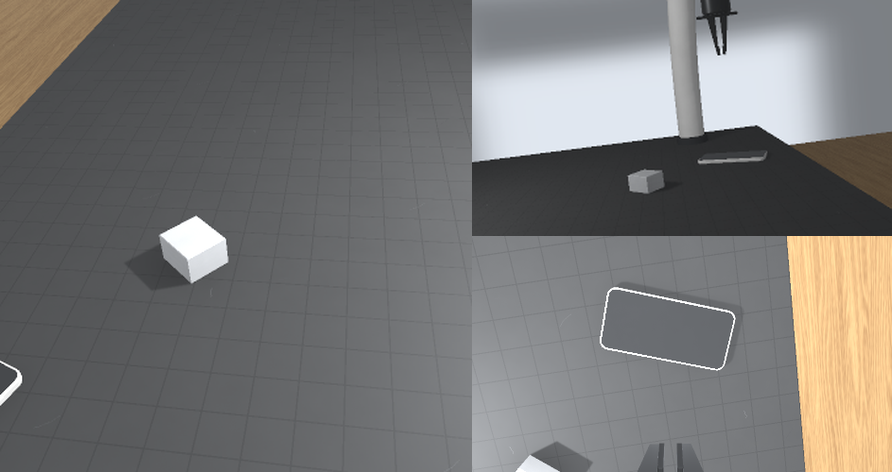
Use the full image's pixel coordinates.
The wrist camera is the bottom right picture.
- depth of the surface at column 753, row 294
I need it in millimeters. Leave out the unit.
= 366
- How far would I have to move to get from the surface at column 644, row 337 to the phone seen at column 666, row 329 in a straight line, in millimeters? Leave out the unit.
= 27
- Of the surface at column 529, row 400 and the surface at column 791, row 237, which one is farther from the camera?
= surface at column 791, row 237
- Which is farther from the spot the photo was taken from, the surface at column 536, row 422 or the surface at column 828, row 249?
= surface at column 828, row 249
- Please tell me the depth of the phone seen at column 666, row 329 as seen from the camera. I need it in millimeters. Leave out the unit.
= 361
